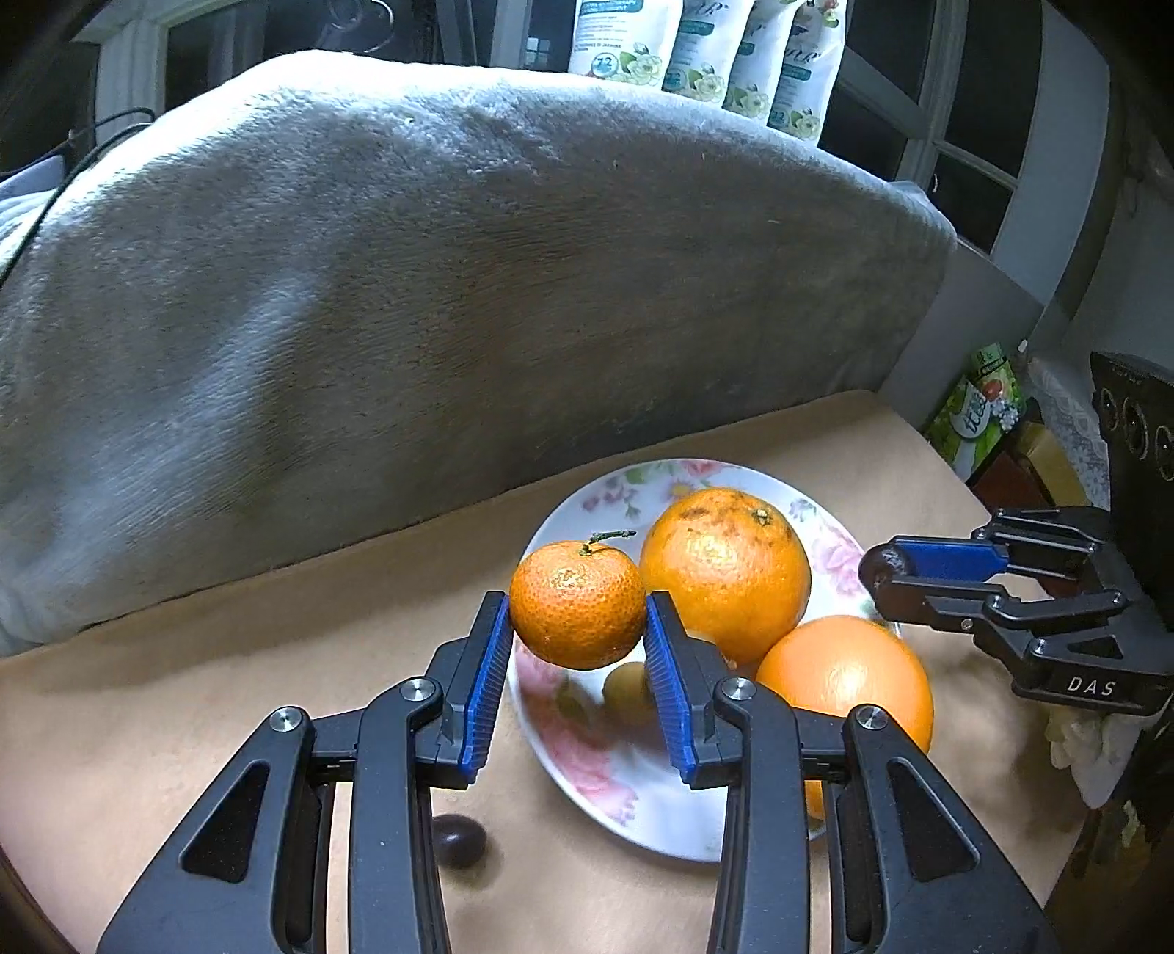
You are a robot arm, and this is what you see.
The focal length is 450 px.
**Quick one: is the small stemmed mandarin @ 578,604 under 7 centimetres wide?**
Yes.

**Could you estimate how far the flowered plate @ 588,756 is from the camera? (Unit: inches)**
5.2 inches.

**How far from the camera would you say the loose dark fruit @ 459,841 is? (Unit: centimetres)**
10.9 centimetres.

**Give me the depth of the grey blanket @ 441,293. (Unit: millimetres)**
117 millimetres.

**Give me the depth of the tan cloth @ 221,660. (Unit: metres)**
0.141 metres.

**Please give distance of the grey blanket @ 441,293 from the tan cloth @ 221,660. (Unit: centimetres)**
17.8 centimetres.

